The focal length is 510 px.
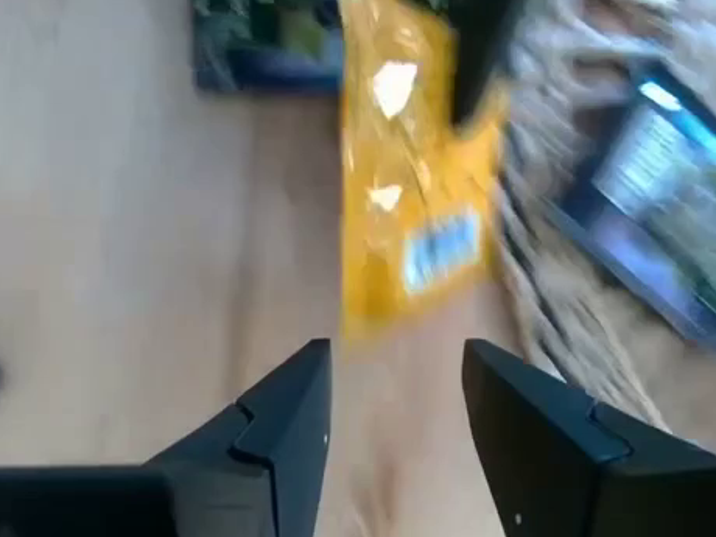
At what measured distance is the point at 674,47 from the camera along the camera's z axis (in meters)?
0.164

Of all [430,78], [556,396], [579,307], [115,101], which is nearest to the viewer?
[556,396]

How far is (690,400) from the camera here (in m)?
0.155

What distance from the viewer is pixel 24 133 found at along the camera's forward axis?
12.2 centimetres

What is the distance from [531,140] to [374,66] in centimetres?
6.9

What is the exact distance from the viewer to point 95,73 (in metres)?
0.127

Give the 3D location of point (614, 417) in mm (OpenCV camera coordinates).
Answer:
(36, 21, 70)

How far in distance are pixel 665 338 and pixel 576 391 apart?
96 mm

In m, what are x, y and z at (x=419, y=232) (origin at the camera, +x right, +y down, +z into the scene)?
(0.014, -0.008, 0.112)

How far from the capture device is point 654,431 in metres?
0.067

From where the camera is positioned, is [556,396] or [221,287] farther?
[221,287]

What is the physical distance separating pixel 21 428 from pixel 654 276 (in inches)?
6.81

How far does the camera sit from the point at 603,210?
0.146 m

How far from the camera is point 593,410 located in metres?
0.073

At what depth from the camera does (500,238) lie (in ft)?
0.474

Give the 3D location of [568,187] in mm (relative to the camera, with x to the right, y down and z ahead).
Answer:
(61, -23, 146)

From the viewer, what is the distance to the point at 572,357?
0.146 metres

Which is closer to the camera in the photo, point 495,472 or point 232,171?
point 495,472

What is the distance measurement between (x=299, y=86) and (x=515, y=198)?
6.8cm

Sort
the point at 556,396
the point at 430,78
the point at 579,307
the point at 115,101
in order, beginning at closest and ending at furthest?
the point at 556,396, the point at 430,78, the point at 115,101, the point at 579,307

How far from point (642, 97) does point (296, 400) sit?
147mm

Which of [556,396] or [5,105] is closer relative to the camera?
[556,396]

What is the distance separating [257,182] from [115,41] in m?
0.050
